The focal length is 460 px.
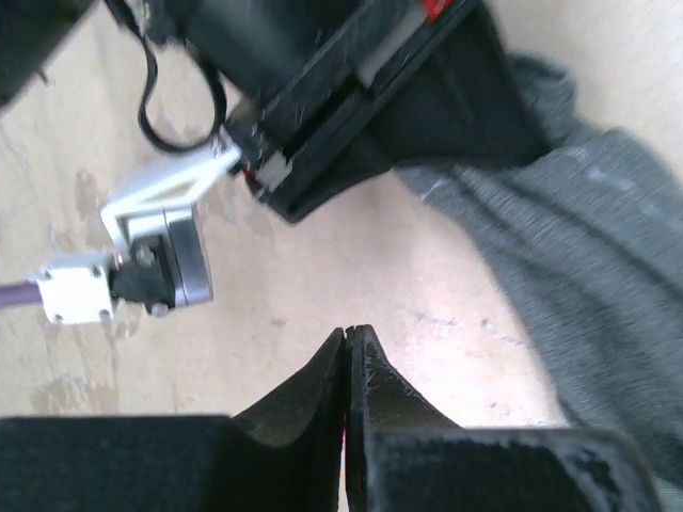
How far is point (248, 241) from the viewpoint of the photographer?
292mm

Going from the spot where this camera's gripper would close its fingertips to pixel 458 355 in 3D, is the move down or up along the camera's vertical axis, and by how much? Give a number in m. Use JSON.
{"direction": "down", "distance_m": 0.027}

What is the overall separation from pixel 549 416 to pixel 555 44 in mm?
182

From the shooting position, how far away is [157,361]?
0.335 m

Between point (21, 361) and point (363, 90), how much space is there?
0.398m

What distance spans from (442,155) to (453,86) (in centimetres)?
2.6

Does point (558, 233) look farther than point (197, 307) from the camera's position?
No

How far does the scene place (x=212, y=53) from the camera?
0.141 metres

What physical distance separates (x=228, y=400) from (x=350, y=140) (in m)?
0.219

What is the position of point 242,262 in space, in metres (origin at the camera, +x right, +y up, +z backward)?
(-0.062, -0.005, -0.295)

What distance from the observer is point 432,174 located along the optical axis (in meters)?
0.224

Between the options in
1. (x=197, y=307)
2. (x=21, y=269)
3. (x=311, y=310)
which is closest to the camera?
(x=311, y=310)

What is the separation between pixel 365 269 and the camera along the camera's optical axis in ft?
0.853

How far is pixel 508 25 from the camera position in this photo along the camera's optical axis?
0.709ft

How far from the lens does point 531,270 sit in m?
0.209

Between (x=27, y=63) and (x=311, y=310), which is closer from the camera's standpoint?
(x=27, y=63)

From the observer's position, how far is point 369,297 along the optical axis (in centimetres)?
26.0

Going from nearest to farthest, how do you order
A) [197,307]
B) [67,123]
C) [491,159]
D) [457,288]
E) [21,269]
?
[491,159] → [457,288] → [197,307] → [67,123] → [21,269]

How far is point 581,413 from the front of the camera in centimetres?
20.4

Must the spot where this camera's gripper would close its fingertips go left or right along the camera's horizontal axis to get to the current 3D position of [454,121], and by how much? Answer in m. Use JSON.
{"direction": "right", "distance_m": 0.039}

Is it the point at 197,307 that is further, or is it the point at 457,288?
the point at 197,307

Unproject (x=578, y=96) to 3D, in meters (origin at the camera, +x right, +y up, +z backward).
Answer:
(0.111, 0.075, -0.206)

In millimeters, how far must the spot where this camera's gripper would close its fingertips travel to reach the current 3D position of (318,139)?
65

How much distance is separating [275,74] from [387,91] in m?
0.035

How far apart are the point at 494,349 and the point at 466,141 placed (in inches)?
4.42

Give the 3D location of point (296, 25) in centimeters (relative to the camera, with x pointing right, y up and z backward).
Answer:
(-1.3, 6.6, -13.3)

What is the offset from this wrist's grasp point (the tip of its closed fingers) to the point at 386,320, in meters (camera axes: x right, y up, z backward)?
(0.021, -0.010, -0.109)
